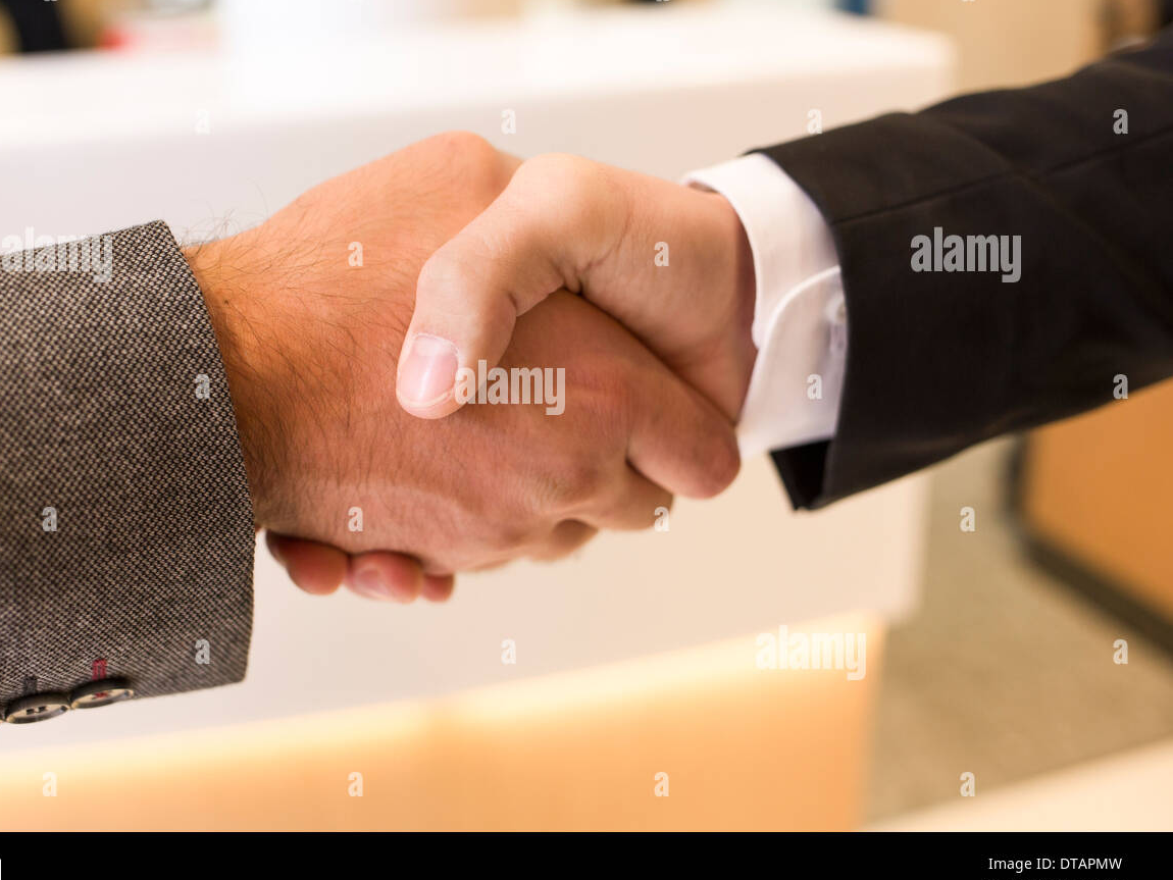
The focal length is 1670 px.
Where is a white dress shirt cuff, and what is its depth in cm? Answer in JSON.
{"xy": [786, 306], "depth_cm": 41.3}
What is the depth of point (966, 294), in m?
0.40
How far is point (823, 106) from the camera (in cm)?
50.6
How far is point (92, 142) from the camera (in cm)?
44.8
